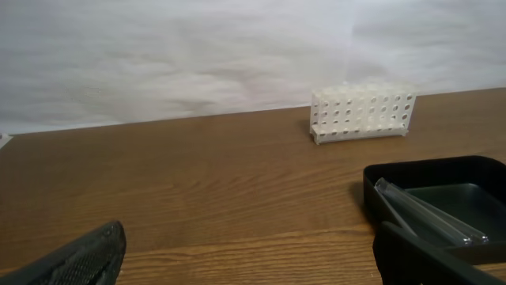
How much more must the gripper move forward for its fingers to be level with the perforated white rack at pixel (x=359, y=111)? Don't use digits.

Fifteen inches.

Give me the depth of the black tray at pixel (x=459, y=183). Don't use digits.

Fourteen inches.

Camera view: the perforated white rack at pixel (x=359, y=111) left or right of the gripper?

Right.

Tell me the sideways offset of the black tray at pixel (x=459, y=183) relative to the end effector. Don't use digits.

Eleven inches right.

